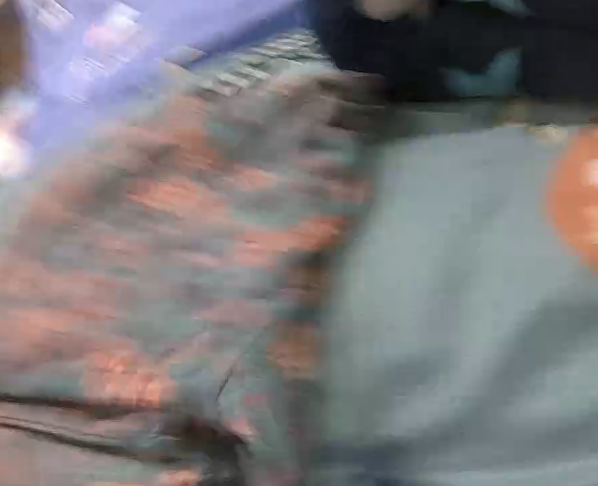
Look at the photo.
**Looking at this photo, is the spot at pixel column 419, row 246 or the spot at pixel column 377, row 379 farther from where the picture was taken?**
the spot at pixel column 419, row 246

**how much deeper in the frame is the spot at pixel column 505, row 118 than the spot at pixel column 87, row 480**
about 4.7 centimeters

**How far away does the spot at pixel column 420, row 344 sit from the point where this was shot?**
about 11.8 centimeters

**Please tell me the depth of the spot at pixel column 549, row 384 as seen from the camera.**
about 9.5 centimeters

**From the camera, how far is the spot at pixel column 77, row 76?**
about 79.6 centimeters

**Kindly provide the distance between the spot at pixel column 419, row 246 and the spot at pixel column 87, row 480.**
about 15.0 centimeters

